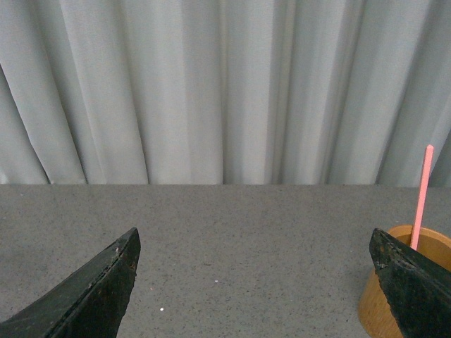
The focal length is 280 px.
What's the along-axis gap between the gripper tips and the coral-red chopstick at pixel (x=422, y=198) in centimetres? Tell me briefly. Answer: Close to 18.0 cm.
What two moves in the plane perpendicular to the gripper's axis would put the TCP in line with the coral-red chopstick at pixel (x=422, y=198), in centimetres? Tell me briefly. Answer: It's 21.2 cm right and 11.1 cm down.
